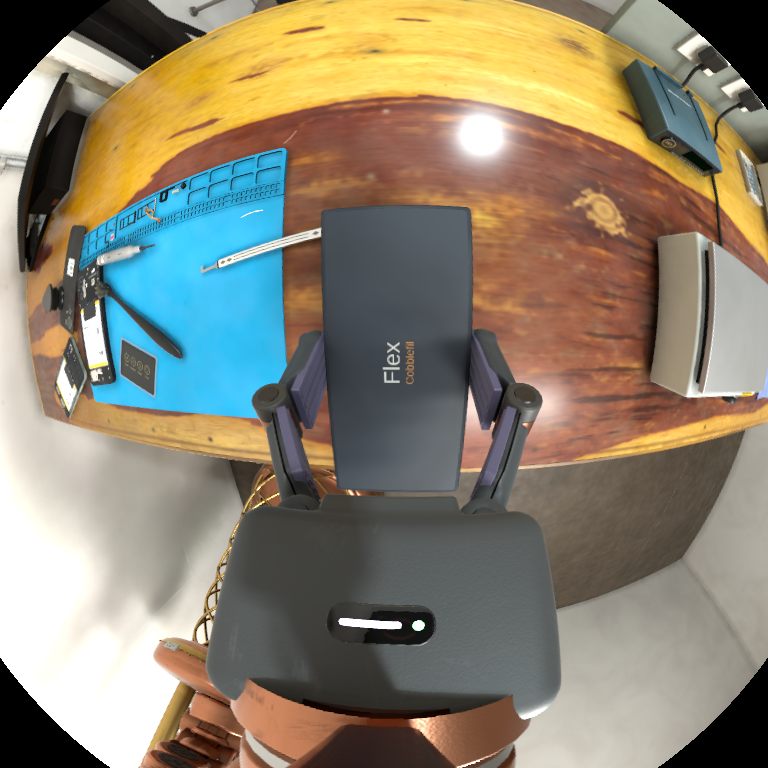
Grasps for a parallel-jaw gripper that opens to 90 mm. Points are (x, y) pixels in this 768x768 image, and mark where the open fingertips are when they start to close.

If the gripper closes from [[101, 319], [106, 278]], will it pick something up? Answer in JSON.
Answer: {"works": false, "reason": "off_balance"}

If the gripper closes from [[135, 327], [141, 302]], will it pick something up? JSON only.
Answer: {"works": true}

